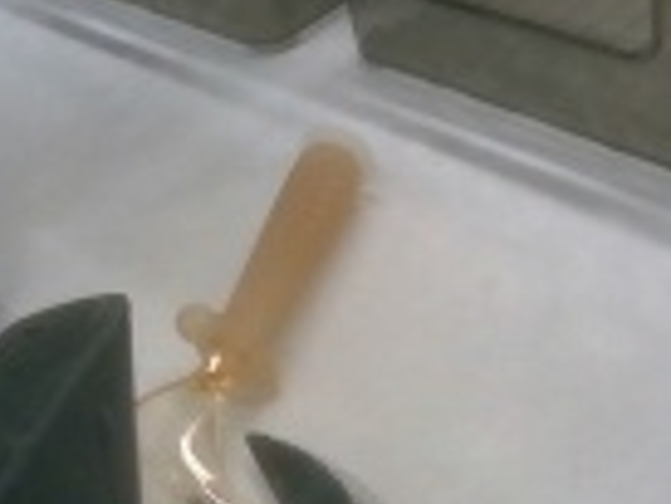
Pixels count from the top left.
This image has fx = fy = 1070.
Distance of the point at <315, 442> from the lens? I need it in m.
0.228 meters
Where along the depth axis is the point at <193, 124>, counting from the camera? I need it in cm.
33.6 centimeters
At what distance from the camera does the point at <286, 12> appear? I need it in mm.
353 millimeters
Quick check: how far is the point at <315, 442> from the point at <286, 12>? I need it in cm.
17.4 centimeters
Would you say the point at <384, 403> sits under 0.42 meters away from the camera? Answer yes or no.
yes
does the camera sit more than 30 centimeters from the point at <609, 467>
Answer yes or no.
no
